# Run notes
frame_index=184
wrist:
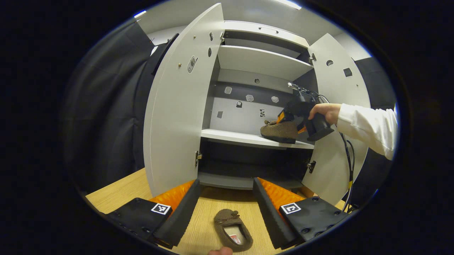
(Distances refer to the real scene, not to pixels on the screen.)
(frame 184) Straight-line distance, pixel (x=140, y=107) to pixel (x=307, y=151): fifty-four inches.
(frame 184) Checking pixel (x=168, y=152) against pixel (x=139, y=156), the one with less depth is pixel (x=168, y=152).
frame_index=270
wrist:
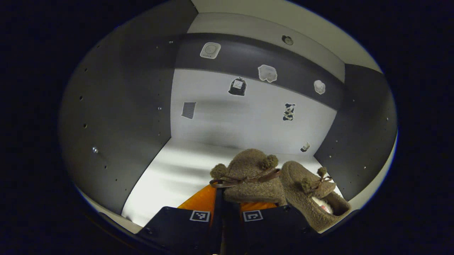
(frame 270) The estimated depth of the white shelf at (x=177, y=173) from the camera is eight inches.
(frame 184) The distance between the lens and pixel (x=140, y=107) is thirty-four inches.
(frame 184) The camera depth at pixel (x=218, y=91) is twenty-nine inches.
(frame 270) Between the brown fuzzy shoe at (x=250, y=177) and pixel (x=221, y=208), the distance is two inches.
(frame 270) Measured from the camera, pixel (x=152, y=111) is eight inches away.
